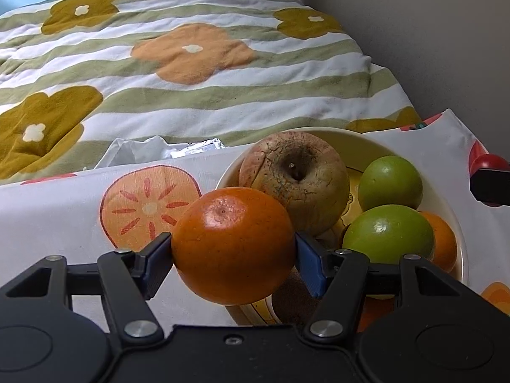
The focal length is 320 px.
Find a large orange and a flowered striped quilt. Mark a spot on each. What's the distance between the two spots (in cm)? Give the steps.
Large orange: pixel (233, 243), depth ≈ 12.4 cm
Flowered striped quilt: pixel (29, 94), depth ≈ 60.0 cm
Difference across the image ≈ 51.0 cm
Depth difference = 60.0 - 12.4 = 47.6 cm
Total distance = √(difference across the image² + depth difference²) = √(51.0² + 47.6²) = 69.8 cm
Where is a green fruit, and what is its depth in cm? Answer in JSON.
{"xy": [390, 231], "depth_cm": 15.1}
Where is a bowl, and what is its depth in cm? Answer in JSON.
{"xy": [357, 151], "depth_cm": 26.5}
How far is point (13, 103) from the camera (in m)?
0.585
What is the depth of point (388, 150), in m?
0.255
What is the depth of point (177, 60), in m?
0.696
